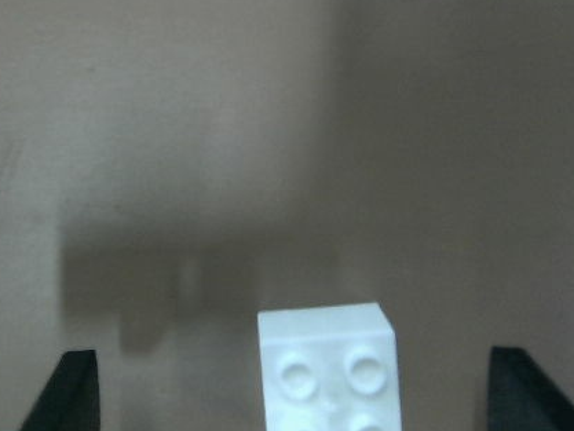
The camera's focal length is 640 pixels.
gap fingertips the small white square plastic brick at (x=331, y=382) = 1.2cm
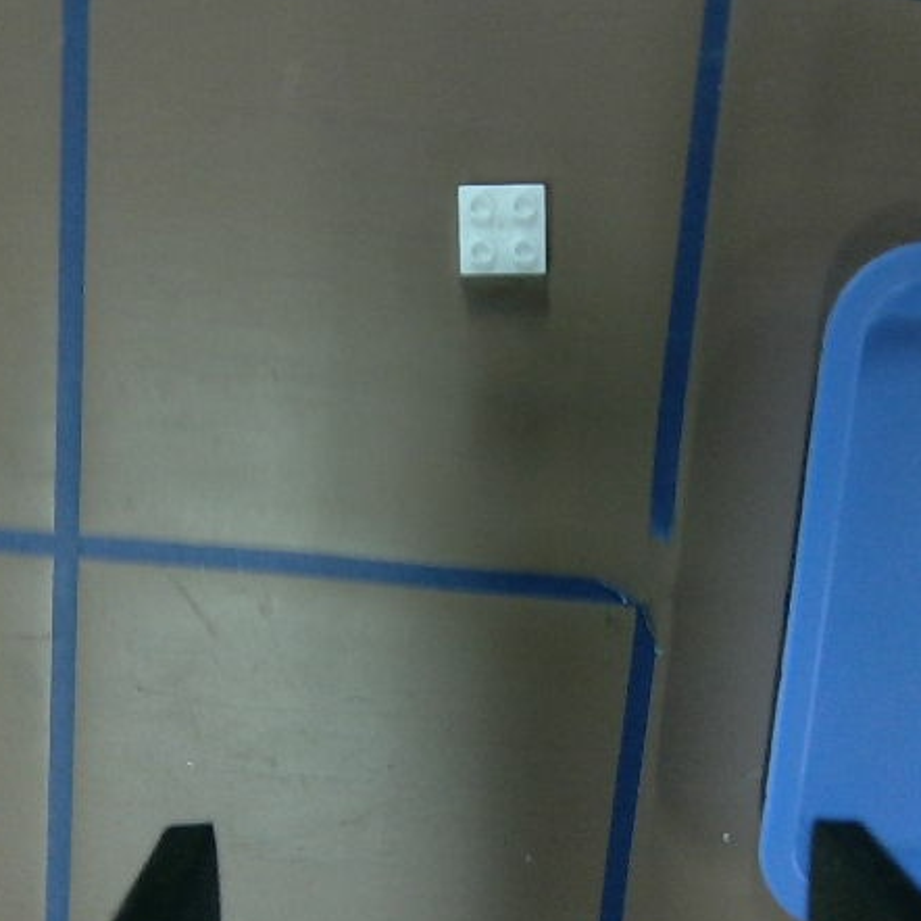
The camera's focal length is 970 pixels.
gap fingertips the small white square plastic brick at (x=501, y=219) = 26.4cm
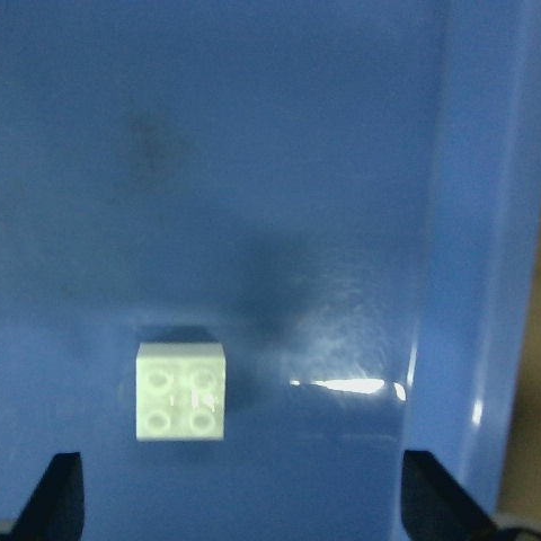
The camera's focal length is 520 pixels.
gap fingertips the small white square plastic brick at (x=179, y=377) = 4.4cm
